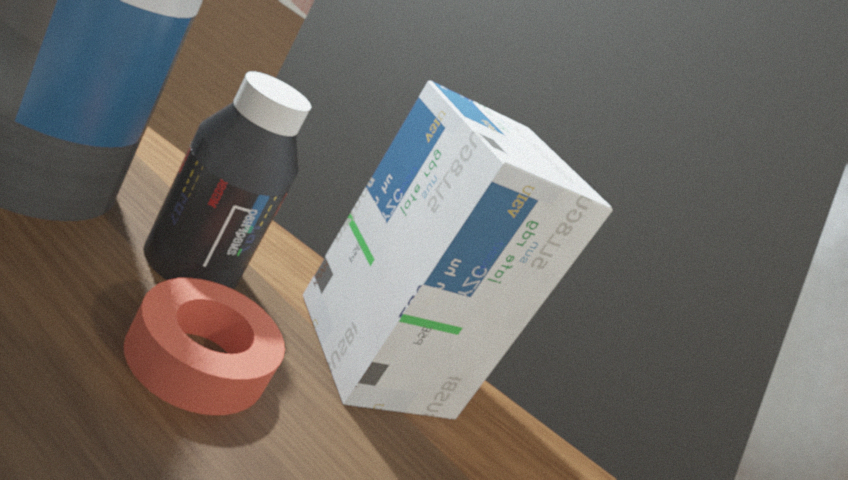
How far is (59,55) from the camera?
26.9 cm

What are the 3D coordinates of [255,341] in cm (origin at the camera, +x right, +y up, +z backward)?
(-6.8, -4.1, -28.0)

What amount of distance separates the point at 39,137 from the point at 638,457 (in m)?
0.55

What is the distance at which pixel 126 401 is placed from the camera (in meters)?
0.24

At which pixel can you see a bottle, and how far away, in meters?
(229, 185), 0.295 meters

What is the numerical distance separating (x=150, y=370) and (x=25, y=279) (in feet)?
0.21

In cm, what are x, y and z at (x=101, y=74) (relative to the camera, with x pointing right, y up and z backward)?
(-12.9, 6.6, -27.8)

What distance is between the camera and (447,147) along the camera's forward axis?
0.29 metres

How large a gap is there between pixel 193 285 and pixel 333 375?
0.08 metres

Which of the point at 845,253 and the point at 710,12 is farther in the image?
the point at 710,12

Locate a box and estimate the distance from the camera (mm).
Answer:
[446,257], 279 mm

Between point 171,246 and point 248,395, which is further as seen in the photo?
point 171,246

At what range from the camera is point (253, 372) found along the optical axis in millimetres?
264

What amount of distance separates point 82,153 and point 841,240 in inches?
11.00

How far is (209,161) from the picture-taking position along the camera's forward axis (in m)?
0.29

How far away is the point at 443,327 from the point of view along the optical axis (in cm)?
30.2

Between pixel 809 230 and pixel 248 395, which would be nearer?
pixel 248 395

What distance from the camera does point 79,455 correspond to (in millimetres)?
218

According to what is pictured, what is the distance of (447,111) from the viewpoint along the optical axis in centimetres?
30.0
